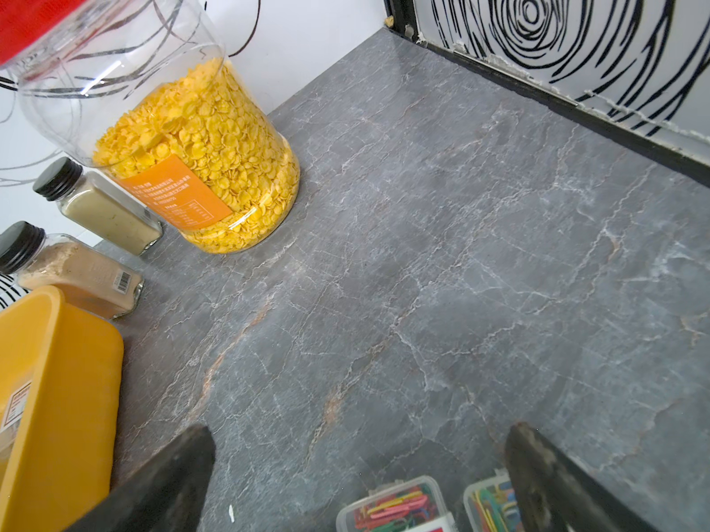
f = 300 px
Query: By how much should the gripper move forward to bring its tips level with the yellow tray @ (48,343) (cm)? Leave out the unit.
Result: 11
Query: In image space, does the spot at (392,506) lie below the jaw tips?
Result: yes
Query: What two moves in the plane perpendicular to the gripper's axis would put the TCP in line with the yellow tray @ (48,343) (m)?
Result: 0.23 left / 0.05 down
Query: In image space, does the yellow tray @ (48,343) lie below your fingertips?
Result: no
